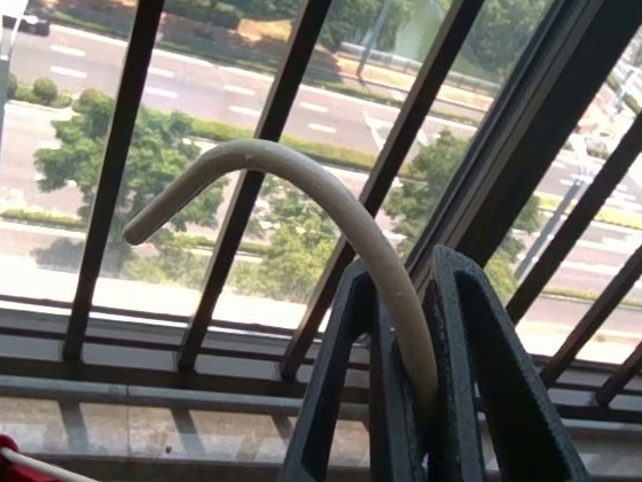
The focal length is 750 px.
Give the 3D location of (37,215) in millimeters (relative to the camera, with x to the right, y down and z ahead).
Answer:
(-291, -25, 783)

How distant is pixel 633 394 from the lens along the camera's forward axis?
128.2cm

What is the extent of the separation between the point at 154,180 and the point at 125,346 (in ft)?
0.698

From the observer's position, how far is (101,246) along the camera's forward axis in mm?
781

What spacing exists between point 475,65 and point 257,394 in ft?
1.541

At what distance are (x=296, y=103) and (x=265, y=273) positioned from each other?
0.203 meters

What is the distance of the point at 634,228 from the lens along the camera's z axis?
1.060 metres

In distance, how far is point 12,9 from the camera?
0.673 meters

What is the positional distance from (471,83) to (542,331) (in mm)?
441

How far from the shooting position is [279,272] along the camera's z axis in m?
0.891

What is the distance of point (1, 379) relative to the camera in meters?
0.804

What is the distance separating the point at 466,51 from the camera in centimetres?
83.9

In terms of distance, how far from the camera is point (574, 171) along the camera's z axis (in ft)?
3.170

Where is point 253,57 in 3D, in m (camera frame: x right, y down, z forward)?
(-0.065, -0.178, 0.753)

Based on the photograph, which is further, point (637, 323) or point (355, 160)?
point (637, 323)

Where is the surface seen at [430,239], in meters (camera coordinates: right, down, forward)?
(0.141, -0.001, 0.957)

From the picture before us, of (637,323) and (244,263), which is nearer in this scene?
(244,263)

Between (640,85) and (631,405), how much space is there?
590 millimetres

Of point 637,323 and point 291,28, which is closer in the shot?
point 291,28

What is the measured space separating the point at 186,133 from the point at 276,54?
0.120 metres

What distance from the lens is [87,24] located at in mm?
690
